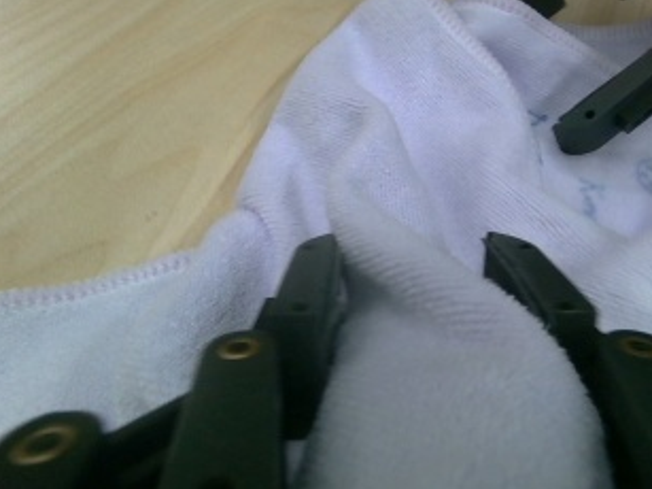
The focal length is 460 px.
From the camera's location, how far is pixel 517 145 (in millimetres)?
151

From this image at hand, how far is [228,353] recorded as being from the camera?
0.233 ft

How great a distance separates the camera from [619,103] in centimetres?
15.2

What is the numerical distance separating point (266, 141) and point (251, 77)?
46 millimetres

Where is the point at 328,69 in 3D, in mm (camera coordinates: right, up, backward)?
(1, 63, -167)

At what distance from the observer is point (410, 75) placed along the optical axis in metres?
0.168

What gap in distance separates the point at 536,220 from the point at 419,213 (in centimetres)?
3.8

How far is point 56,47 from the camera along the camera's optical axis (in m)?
0.174

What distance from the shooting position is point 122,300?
11.5cm

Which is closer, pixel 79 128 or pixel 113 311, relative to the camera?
pixel 113 311

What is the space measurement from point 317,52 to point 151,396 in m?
0.132

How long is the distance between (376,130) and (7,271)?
11.2 cm

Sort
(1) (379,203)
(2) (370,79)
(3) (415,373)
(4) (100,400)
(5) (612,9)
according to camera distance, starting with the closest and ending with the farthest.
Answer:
(3) (415,373), (4) (100,400), (1) (379,203), (2) (370,79), (5) (612,9)

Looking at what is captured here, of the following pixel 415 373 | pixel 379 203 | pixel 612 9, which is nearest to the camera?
pixel 415 373

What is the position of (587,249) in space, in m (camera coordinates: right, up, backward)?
(0.079, -0.002, -0.132)

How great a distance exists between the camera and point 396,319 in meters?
0.084

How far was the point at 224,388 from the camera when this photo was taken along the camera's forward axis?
0.063 metres

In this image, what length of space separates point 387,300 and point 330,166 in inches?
2.59

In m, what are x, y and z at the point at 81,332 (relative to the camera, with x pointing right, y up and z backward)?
(-0.054, -0.020, -0.108)

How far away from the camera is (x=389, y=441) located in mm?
60

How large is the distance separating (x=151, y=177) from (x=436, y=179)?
95mm

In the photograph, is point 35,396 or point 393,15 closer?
point 35,396

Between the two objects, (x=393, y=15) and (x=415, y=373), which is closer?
(x=415, y=373)
